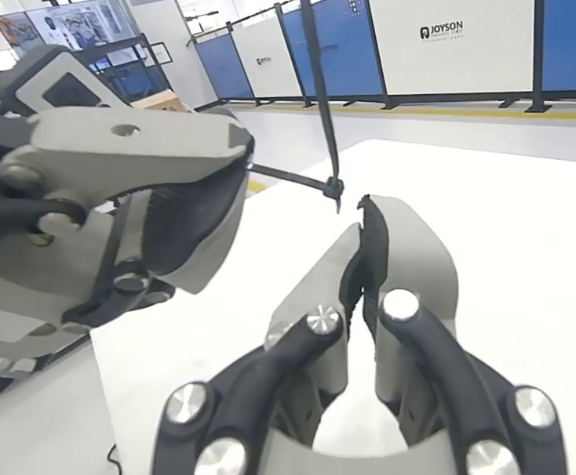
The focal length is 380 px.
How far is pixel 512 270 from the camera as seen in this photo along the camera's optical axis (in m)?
0.30

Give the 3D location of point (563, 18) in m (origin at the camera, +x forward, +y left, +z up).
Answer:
(1.653, -1.543, 1.237)

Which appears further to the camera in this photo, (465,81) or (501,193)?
(465,81)

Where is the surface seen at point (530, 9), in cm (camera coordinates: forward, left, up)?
(176.1, -142.1, 134.2)

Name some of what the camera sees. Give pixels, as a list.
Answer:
- long strap [306, 13]

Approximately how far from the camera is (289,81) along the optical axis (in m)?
3.94

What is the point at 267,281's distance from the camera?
443mm

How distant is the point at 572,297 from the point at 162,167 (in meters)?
0.32

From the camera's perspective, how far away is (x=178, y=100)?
5.858 feet

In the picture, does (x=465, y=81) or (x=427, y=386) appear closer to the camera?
(x=427, y=386)

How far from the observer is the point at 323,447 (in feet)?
0.81

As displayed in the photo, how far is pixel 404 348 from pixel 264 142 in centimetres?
331.5

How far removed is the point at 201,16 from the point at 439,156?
5.14 meters

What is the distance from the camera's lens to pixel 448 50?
231.6 cm

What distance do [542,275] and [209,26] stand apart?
557.0 centimetres

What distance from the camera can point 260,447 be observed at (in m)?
0.07

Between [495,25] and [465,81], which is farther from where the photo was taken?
[465,81]

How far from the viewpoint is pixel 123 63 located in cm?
327.9
